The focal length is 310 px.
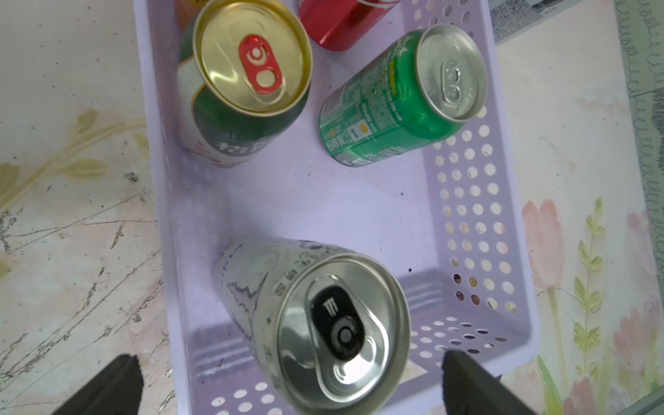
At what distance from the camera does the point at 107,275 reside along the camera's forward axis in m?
0.197

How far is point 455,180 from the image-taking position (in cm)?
30.2

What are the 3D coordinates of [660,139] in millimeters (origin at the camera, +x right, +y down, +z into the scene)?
(512, -102, 568)

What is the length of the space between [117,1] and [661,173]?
0.769m

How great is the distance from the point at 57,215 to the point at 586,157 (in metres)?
0.588

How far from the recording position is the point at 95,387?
0.074 meters

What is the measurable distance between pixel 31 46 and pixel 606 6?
2.331ft

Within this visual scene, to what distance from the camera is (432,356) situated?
0.818ft

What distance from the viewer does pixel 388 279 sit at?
12.5 centimetres

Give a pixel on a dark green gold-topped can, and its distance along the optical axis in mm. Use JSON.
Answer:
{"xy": [253, 50], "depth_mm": 134}

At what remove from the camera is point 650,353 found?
0.503m

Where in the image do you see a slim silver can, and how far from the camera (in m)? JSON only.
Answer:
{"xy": [332, 332], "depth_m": 0.112}

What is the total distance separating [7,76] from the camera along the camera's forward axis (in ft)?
0.568

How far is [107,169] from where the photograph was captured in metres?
0.199

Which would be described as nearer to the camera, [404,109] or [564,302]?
[404,109]

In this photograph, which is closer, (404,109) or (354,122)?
(404,109)

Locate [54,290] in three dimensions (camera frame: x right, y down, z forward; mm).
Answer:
(-178, 50, 182)

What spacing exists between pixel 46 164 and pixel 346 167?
224 millimetres

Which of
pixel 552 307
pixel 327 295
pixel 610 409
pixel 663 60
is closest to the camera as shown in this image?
pixel 327 295
